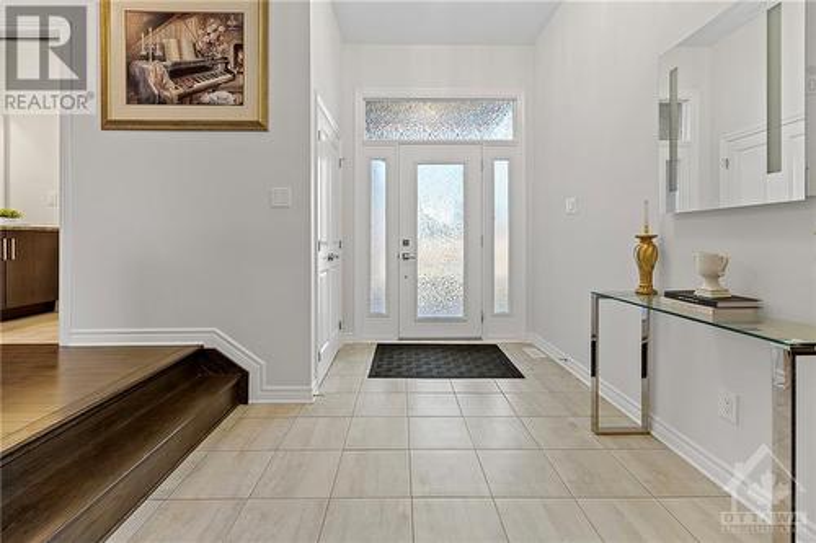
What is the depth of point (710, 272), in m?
1.860
